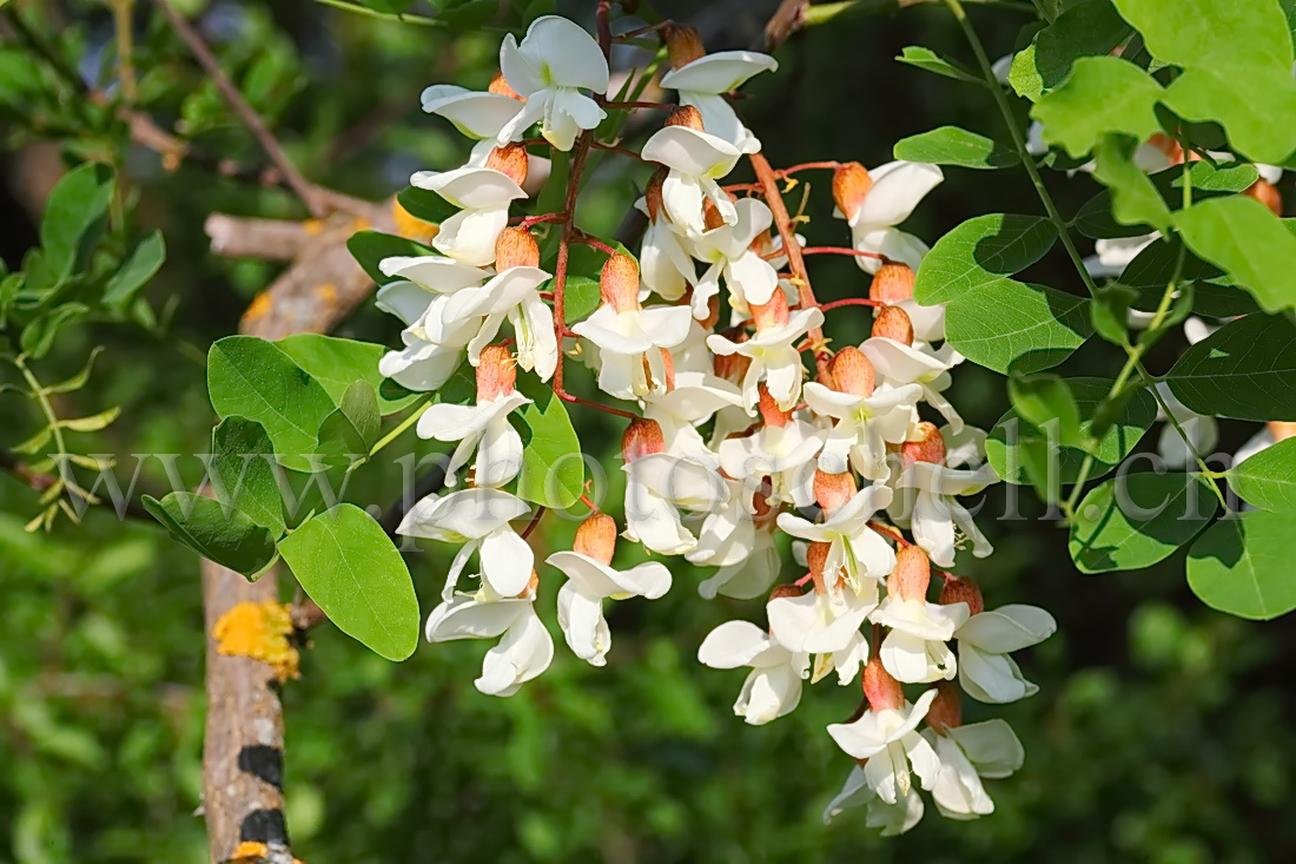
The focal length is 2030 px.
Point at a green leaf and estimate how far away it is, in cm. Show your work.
Position in the image: (1072, 456)
Edge pixels: (987, 459), (1155, 411)
Size in pixels = sqrt((1155 - 987)^2 + (459 - 411)^2) = 175 px
Actual size: about 2.6 cm
Distance from the camera = focal length * actual size / size in pixels = 2030 * 2.6 / 175 = 30.2 cm
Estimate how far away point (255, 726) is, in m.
0.391
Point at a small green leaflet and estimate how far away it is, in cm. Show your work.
Position in the image: (357, 579)
Edge pixels: (310, 519), (412, 653)
Size in pixels = sqrt((412 - 310)^2 + (653 - 519)^2) = 168 px
Actual size: about 2.5 cm
Distance from the camera = focal length * actual size / size in pixels = 2030 * 2.5 / 168 = 30.2 cm
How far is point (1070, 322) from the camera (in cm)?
30.7
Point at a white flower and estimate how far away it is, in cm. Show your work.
Position in the image: (476, 536)
Edge pixels: (418, 500), (531, 569)
Size in pixels = sqrt((531 - 418)^2 + (569 - 500)^2) = 132 px
Actual size: about 1.9 cm
Distance from the camera = focal length * actual size / size in pixels = 2030 * 1.9 / 132 = 29.2 cm
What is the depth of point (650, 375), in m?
0.301
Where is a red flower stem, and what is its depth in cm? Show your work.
Position in the image: (789, 249)
Edge pixels: (759, 153), (831, 378)
Size in pixels = sqrt((831 - 759)^2 + (378 - 153)^2) = 236 px
Actual size: about 3.7 cm
Distance from the camera = focal length * actual size / size in pixels = 2030 * 3.7 / 236 = 31.8 cm
